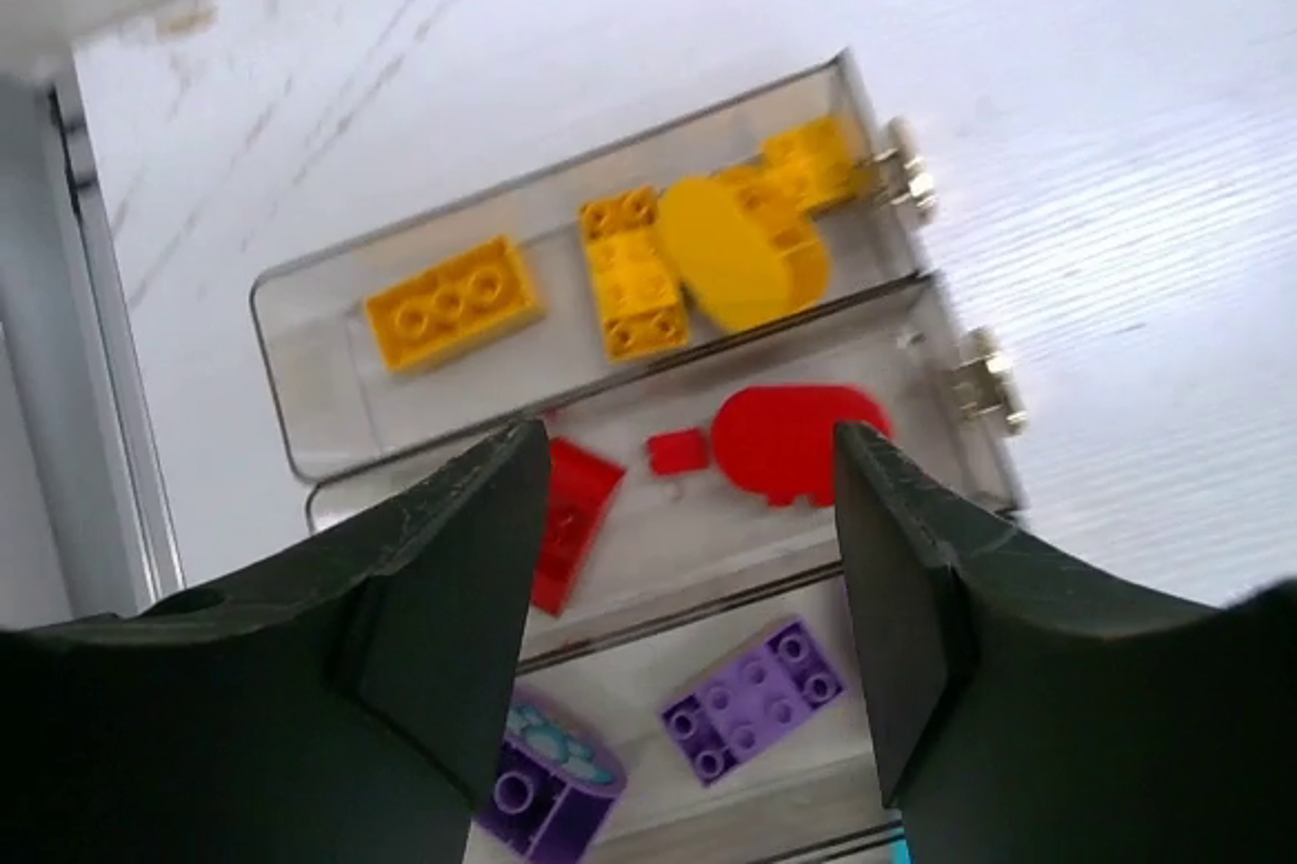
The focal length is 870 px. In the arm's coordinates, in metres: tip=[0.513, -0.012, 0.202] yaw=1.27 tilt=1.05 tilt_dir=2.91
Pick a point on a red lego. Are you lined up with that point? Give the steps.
Red lego: at (771, 432)
Where the gripper would land if it went straight down: (755, 458)
Offset right in the image ≈ 0.006 m
Offset up in the image ≈ 0.009 m
Image right, in the arm's axes = (cos(yaw), sin(yaw)) = (cos(1.27), sin(1.27)) = (0.296, 0.955)
Image up, in the arm's axes = (-sin(yaw), cos(yaw)) = (-0.955, 0.296)
Move = offset right × image right + offset up × image up = 0.006 × (0.296, 0.955) + 0.009 × (-0.955, 0.296) = (-0.007, 0.008) m
New position = tip + move = (0.513, -0.012) + (-0.007, 0.008) = (0.506, -0.004) m
Distance to move = √((-0.007)² + 0.008²) = 0.011 m
Lined up (within 0.02 m)? 0.011 < 0.02, so yes
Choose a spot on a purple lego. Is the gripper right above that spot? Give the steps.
Purple lego: at (778, 680)
Where the gripper would land if it went straight down: (755, 458)
Offset right in the image ≈ 0.005 m
Offset up in the image ≈ -0.078 m
Image right, in the arm's axes = (cos(yaw), sin(yaw)) = (cos(1.27), sin(1.27)) = (0.296, 0.955)
Image up, in the arm's axes = (-sin(yaw), cos(yaw)) = (-0.955, 0.296)
Move = offset right × image right + offset up × image up = 0.005 × (0.296, 0.955) + (-0.078) × (-0.955, 0.296) = (0.076, -0.018) m
New position = tip + move = (0.513, -0.012) + (0.076, -0.018) = (0.589, -0.030) m
Distance to move = √(0.076² + (-0.018)²) = 0.078 m
Lined up (within 0.02 m)? 0.078 ≥ 0.02, so no
